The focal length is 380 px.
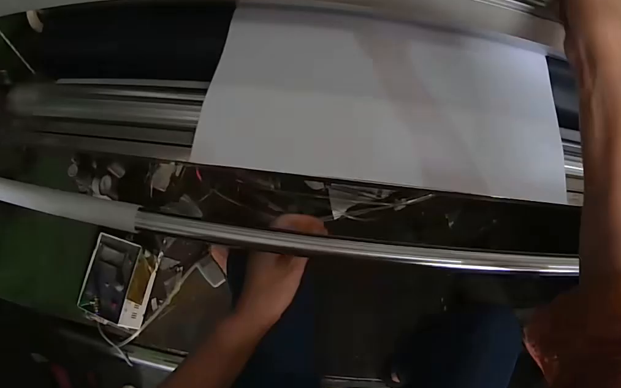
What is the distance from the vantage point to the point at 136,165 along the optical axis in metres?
1.077

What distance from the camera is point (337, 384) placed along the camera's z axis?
933 millimetres

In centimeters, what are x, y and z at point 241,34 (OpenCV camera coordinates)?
(-9.6, -21.4, 47.2)

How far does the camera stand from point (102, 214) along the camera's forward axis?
368 millimetres

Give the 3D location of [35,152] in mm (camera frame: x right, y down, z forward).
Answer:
(-524, -71, 568)

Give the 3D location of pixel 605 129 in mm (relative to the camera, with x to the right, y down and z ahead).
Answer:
(204, -43, 200)

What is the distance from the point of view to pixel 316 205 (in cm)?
103.9

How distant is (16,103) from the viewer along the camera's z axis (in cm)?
46.1

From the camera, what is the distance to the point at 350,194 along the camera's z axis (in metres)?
1.059

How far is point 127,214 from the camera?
1.186ft

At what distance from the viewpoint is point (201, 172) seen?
42.40 inches

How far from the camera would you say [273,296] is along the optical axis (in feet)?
1.204
